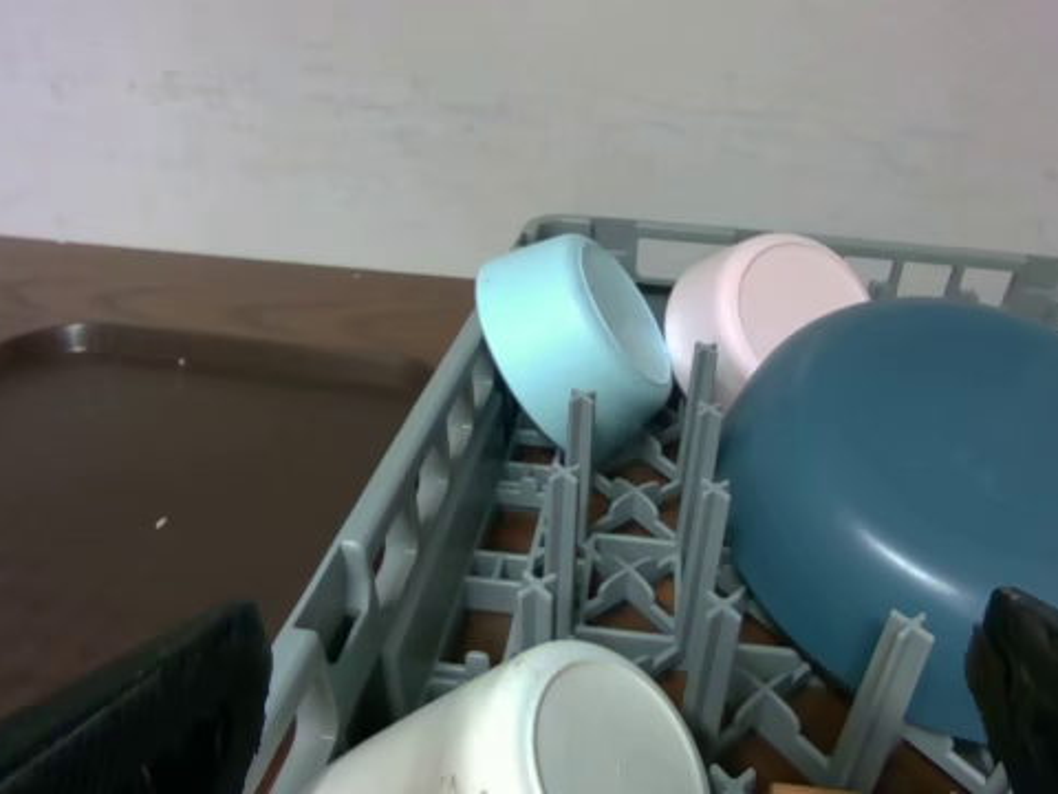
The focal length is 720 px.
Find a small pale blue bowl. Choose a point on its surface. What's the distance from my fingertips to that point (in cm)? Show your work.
Where the fingertips would meet: at (606, 657), depth ≈ 9.5 cm
Small pale blue bowl: at (567, 320), depth ≈ 32.1 cm
Ahead = object depth − fingertip depth = 32.1 − 9.5 = 22.6 cm
Right of the fingertips ≈ -1.8 cm
Down from the fingertips ≈ -6.7 cm
Distance = √(ahead² + right² + down²) = √(22.6² + (-1.8)² + (-6.7)²) = 23.6 cm
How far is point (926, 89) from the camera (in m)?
0.516
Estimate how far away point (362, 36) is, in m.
0.534
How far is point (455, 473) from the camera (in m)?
0.296
